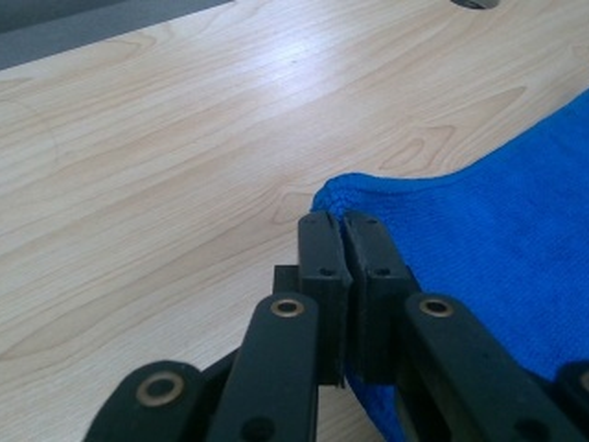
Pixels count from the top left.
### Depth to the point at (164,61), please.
26.2 centimeters

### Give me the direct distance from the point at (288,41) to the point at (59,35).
123.5 centimeters

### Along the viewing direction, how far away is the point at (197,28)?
28.5 centimeters

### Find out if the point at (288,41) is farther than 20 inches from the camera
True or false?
false

